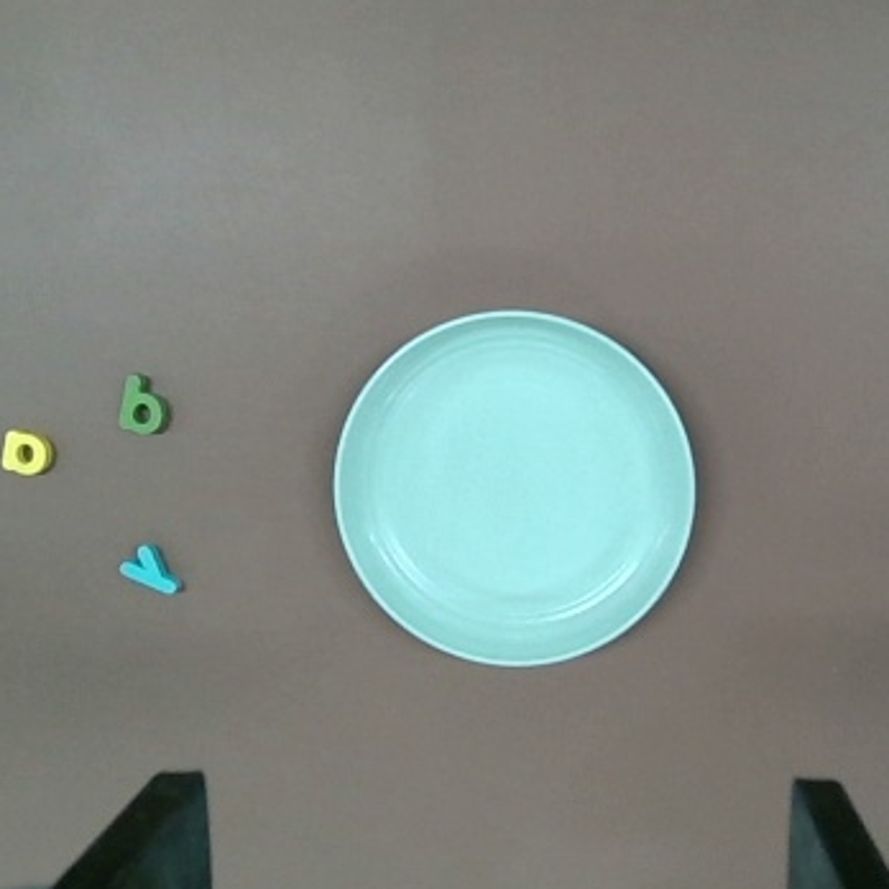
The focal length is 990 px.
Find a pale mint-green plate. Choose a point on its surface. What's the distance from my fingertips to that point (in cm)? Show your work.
Where the fingertips would meet: pixel (508, 800), depth ≈ 16.4 cm
Pale mint-green plate: pixel (512, 463), depth ≈ 56.1 cm
Forward = object depth − fingertip depth = 56.1 − 16.4 = 39.7 cm
Right of the fingertips ≈ -2.4 cm
Down from the fingertips ≈ -4.7 cm
Total distance = √(forward² + right² + down²) = √(39.7² + (-2.4)² + (-4.7)²) = 40.0 cm
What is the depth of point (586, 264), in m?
0.548
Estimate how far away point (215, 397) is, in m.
0.568
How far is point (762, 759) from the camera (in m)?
0.585
